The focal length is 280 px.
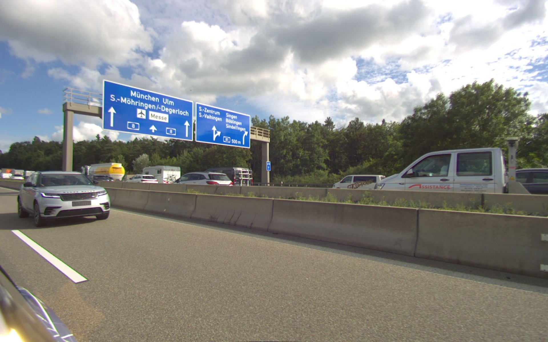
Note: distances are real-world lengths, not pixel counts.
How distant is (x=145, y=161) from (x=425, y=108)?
62707mm

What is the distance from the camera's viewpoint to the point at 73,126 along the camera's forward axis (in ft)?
76.0

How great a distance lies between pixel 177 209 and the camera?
10.3 m

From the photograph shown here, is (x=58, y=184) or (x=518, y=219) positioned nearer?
(x=518, y=219)

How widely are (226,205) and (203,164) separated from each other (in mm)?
53369

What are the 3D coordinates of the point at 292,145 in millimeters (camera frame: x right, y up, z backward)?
(4164, 4315, -51826)

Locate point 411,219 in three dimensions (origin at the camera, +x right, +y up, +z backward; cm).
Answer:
(261, -88, -525)

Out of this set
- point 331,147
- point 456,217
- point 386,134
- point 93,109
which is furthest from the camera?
point 331,147

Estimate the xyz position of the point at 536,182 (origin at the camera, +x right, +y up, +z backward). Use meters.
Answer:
(5.62, -0.26, -6.01)

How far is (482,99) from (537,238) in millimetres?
33700

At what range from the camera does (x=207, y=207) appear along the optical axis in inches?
363

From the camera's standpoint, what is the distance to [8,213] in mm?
11709

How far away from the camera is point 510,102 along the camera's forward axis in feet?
93.0

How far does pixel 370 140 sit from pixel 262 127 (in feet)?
87.7

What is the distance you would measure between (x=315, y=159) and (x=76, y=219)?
131ft

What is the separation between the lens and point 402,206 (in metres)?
5.89

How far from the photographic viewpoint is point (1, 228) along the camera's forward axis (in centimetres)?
834

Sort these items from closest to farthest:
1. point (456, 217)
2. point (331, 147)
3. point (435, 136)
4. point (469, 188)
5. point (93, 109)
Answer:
point (456, 217) → point (469, 188) → point (93, 109) → point (435, 136) → point (331, 147)

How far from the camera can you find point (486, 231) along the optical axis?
4.49 metres

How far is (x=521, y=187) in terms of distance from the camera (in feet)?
20.3

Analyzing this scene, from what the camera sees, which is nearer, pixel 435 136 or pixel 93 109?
pixel 93 109

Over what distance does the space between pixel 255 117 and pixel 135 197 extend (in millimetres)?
39336

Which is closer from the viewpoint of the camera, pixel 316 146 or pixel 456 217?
pixel 456 217
